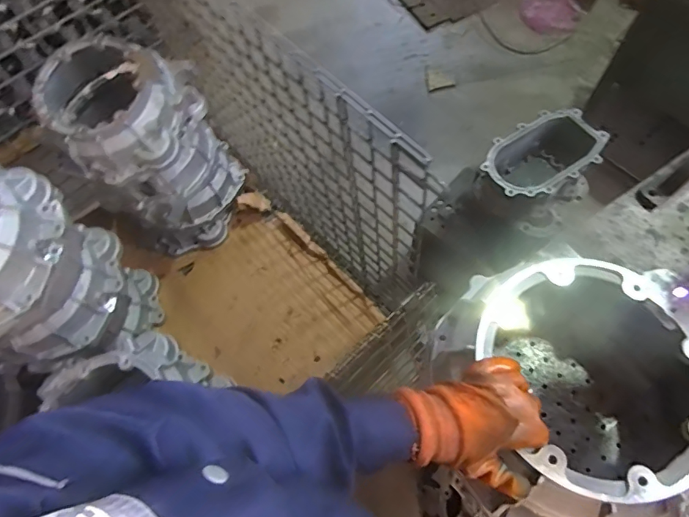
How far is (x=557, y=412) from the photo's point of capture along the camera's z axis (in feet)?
1.945

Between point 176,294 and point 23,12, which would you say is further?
point 23,12

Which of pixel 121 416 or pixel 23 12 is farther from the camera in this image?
pixel 23 12

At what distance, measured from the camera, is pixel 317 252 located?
1394 mm

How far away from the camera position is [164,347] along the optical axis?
97.3 cm

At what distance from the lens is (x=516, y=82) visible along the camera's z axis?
1.922 m

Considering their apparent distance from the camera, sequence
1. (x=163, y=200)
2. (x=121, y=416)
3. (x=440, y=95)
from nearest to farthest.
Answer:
(x=121, y=416), (x=163, y=200), (x=440, y=95)

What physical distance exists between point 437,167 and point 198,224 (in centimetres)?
87.0

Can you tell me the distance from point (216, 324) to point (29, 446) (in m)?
1.078

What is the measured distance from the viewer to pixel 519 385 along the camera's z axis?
466 millimetres

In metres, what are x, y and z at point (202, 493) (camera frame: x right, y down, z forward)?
(-0.072, 0.119, 0.242)

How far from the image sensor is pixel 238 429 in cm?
35.6

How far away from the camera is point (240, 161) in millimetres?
1500

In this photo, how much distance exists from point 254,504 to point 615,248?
64.2 centimetres

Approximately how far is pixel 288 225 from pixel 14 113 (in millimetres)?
1100

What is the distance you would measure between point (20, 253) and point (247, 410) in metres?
0.646

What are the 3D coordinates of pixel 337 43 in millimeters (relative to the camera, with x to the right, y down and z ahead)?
(-29, -943, 2030)

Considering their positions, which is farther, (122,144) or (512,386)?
(122,144)

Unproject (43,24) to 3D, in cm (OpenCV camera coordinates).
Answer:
(-121.1, -94.3, 187.4)

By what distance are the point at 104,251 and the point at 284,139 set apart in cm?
50.4

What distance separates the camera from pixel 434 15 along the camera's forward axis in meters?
2.077

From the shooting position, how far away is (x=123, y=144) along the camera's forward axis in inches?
40.31

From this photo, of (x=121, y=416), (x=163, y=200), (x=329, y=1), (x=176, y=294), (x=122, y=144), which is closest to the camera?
(x=121, y=416)
